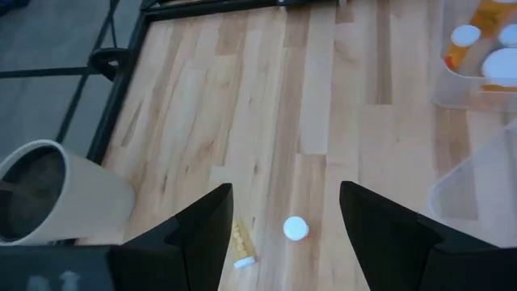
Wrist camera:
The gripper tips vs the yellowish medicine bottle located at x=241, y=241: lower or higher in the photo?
Higher
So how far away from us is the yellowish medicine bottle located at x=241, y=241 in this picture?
36.6 centimetres
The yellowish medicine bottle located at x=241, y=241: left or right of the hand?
Left
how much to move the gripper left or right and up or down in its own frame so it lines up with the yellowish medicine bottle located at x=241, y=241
3.9 centimetres left, 19.2 centimetres down
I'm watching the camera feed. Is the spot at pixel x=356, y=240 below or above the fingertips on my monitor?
Below
